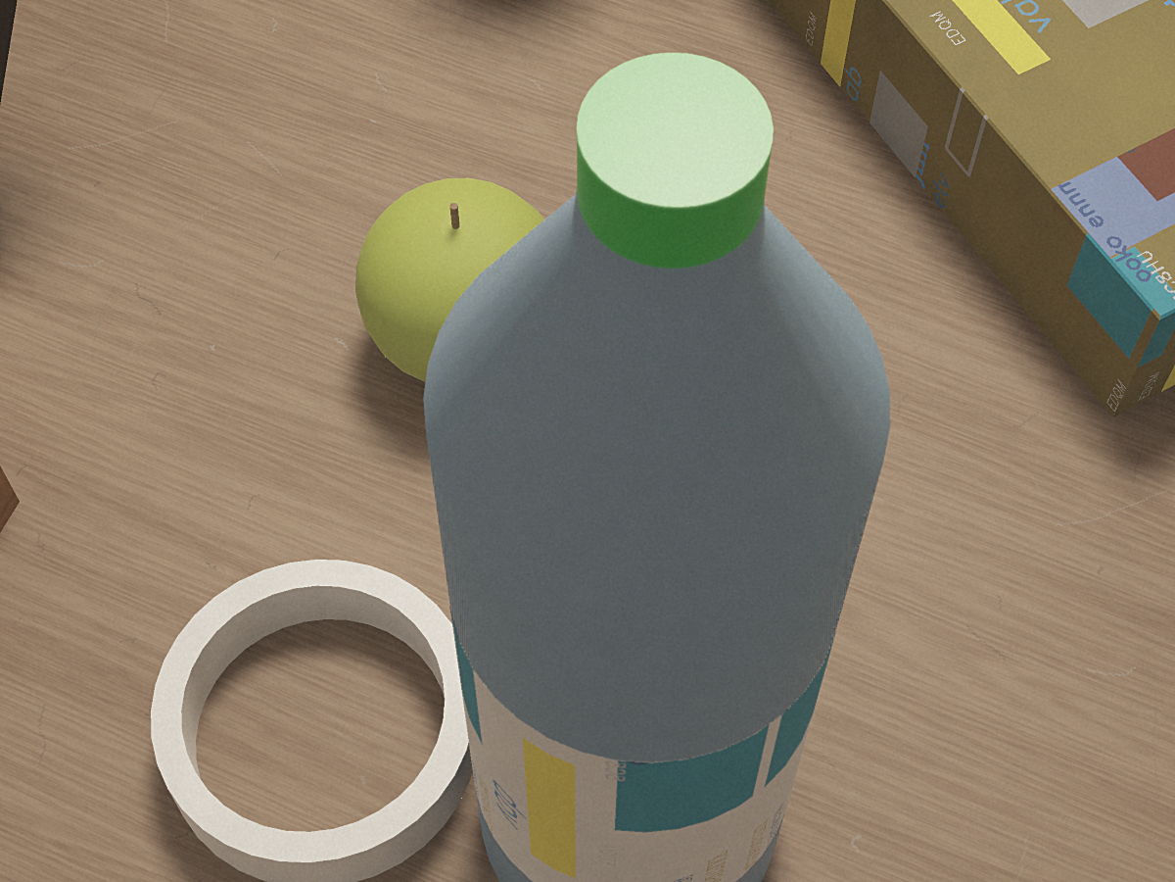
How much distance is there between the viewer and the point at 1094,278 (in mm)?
599

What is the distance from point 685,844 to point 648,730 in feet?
0.257

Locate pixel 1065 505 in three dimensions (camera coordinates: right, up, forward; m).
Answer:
(0.153, -0.021, 0.611)

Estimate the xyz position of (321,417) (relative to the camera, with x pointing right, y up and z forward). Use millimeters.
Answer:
(-87, 8, 627)

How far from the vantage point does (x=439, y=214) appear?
23.27 inches

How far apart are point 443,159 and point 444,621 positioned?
19.3 centimetres

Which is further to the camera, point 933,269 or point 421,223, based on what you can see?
point 933,269

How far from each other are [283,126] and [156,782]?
24.8 centimetres

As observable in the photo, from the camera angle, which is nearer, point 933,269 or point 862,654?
point 862,654

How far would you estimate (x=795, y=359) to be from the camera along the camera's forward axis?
1.060 ft

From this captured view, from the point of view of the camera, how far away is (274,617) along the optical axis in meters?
0.581

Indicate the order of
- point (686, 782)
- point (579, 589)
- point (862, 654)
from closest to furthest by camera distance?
point (579, 589), point (686, 782), point (862, 654)

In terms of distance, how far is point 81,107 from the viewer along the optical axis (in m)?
0.691

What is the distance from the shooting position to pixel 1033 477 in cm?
61.6

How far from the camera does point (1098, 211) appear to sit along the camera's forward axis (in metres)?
0.596

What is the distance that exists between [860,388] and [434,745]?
10.42 inches

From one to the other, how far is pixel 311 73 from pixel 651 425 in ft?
1.377

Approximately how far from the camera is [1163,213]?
1.954 feet

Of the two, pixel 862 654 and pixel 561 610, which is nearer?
pixel 561 610

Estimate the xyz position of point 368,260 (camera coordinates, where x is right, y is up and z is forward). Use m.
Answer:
(-0.069, 0.057, 0.597)

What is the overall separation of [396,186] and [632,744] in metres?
0.327

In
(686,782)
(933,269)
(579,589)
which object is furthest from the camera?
(933,269)

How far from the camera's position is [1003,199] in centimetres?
62.8
